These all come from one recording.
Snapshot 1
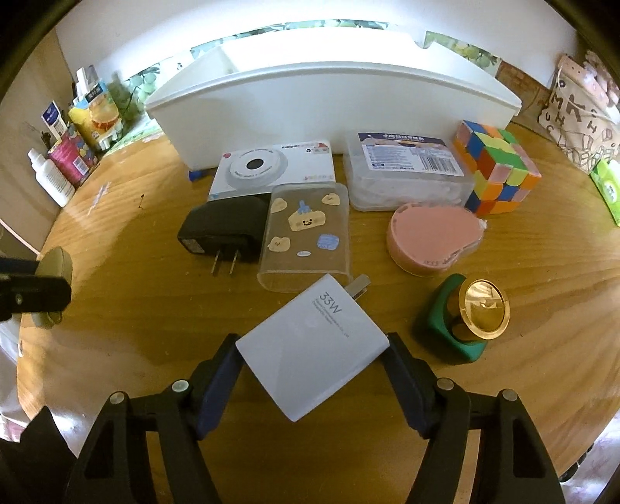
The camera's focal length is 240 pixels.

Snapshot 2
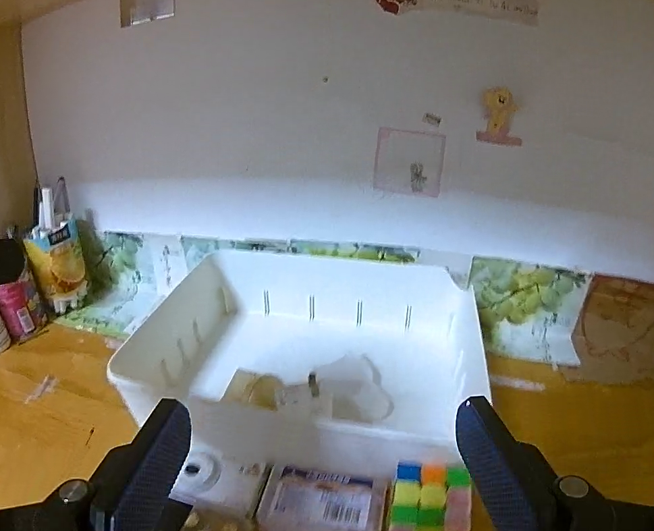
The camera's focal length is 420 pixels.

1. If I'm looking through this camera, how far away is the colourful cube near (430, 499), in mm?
244 millimetres
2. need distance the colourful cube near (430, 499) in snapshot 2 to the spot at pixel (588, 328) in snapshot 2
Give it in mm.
363 millimetres
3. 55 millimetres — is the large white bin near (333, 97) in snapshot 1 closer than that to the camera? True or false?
false
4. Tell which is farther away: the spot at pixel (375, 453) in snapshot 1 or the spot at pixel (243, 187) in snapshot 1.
the spot at pixel (243, 187) in snapshot 1
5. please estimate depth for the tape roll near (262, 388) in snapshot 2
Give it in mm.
364 millimetres
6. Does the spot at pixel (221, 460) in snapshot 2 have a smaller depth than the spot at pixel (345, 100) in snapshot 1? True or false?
false
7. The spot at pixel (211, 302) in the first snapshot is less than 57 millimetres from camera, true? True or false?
false
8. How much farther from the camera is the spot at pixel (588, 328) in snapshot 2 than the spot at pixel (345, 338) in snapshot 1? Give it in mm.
369 millimetres
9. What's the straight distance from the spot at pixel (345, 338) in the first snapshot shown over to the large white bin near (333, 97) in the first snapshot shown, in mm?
150 millimetres
